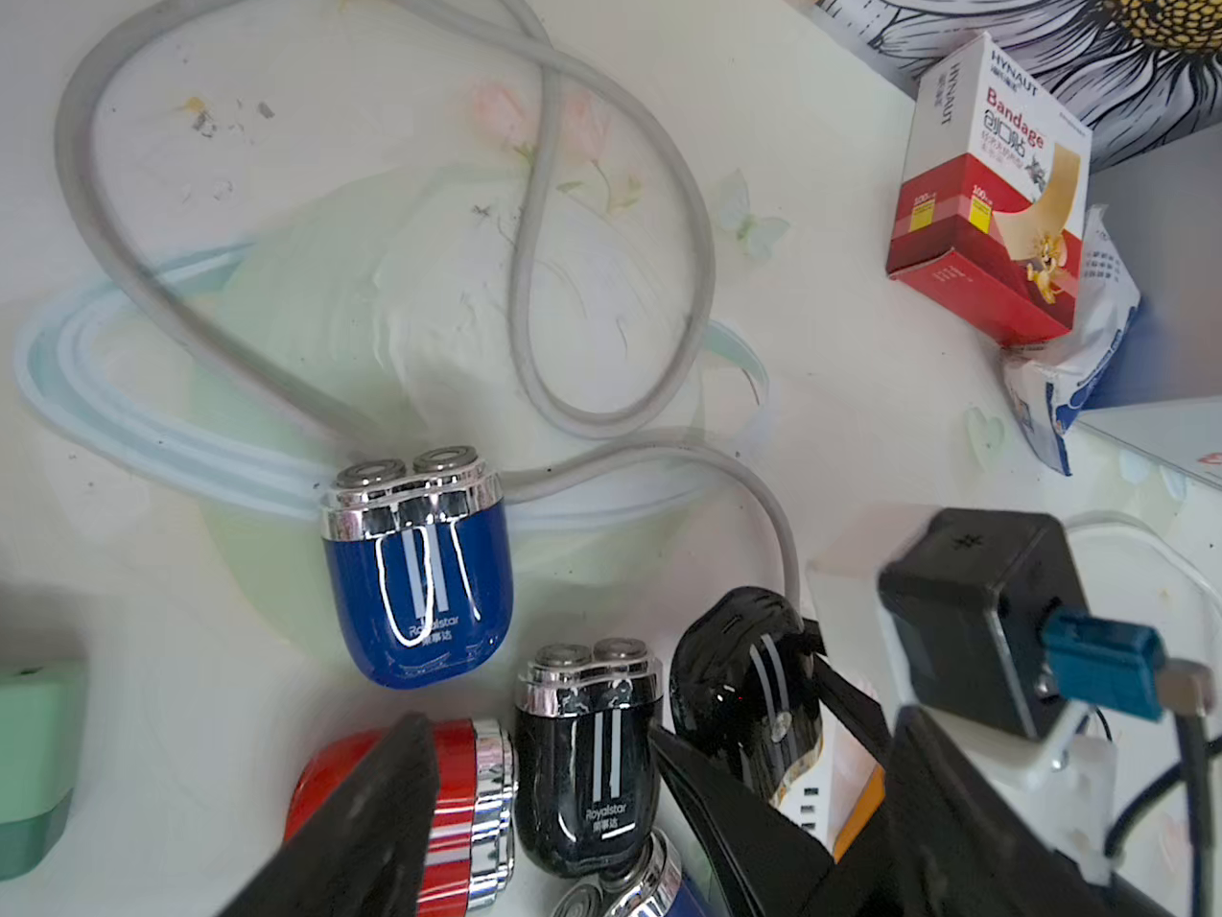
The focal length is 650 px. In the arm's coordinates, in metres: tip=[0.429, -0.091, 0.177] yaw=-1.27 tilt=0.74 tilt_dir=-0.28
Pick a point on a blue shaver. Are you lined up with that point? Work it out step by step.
Blue shaver: at (418, 572)
Where the gripper would land if it went straight down: (487, 599)
Error right in the picture ≈ -0.022 m
Error up in the picture ≈ 0.011 m
Picture right, in the arm's axes = (cos(yaw), sin(yaw)) = (cos(-1.27), sin(-1.27)) = (0.296, -0.955)
Picture up, in the arm's axes = (-sin(yaw), cos(yaw)) = (0.955, 0.296)
Move = error right * picture right + error up * picture up = -0.022 * (0.296, -0.955) + 0.011 * (0.955, 0.296) = (0.004, 0.024) m
New position = tip + move = (0.429, -0.091) + (0.004, 0.024) = (0.433, -0.067) m
Length of the move = sqrt(0.004^2 + 0.024^2) = 0.024 m
Lined up (within 0.02 m)? 0.024 >= 0.02, so no
